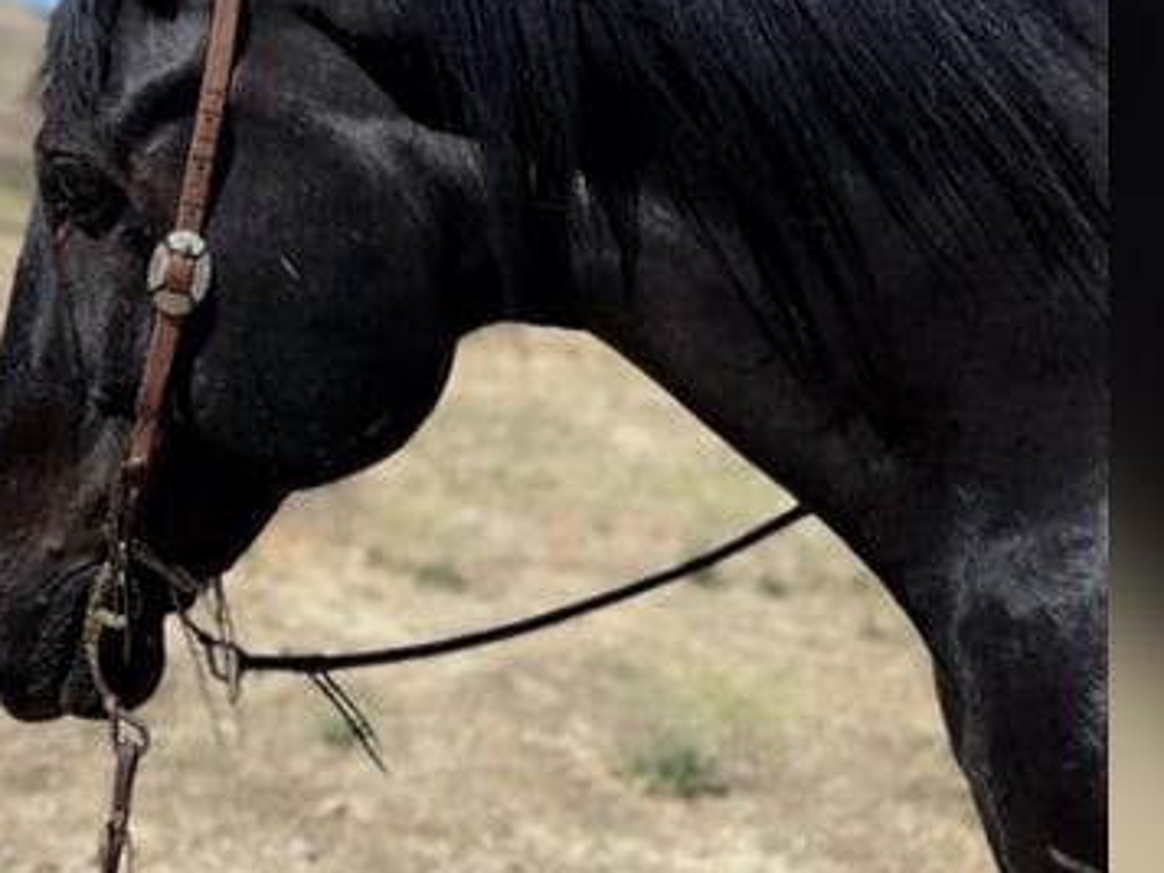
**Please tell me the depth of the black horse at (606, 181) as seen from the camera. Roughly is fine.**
approximately 148 centimetres

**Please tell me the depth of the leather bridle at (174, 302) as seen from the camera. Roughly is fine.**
approximately 148 centimetres

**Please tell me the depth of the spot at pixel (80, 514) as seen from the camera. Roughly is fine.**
approximately 160 centimetres

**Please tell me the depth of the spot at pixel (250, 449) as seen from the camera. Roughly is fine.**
approximately 154 centimetres

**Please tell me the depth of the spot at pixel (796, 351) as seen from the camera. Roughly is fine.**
approximately 146 centimetres

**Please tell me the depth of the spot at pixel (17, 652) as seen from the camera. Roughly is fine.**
approximately 166 centimetres

